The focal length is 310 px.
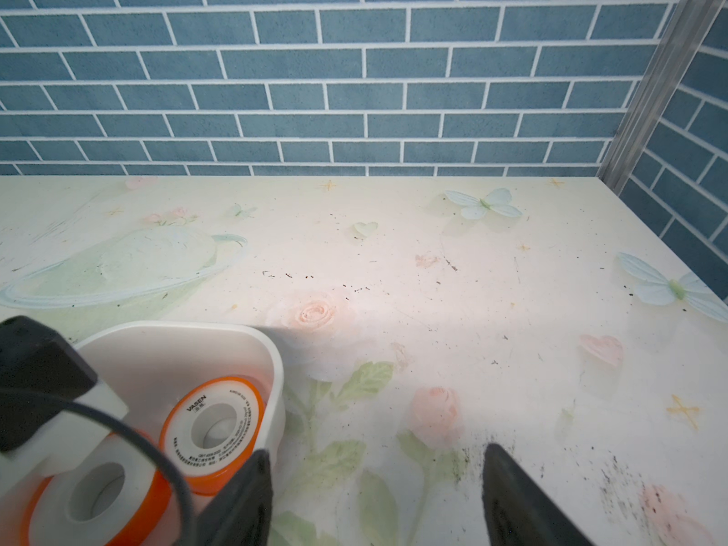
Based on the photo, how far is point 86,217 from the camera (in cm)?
48.0

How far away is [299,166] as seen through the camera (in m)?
0.58

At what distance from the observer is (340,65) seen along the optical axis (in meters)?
0.48

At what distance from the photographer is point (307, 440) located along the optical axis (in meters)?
0.23

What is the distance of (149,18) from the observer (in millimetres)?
458

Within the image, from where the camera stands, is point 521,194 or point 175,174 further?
point 175,174

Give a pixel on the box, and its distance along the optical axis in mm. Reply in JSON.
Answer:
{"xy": [275, 359], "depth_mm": 211}

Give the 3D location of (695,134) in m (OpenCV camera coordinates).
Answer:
(0.449, -0.175, 0.415)

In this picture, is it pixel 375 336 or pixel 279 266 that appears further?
pixel 279 266

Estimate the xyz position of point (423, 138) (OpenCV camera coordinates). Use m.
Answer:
(0.103, -0.215, 0.535)

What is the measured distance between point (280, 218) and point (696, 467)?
48.9 cm

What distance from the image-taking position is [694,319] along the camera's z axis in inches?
12.20

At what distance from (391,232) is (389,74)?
0.24 metres

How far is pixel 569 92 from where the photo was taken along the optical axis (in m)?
0.48

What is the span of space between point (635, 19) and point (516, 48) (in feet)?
0.50

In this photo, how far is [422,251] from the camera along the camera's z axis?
1.308ft

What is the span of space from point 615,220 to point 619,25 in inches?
9.67

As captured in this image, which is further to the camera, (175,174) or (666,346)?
(175,174)
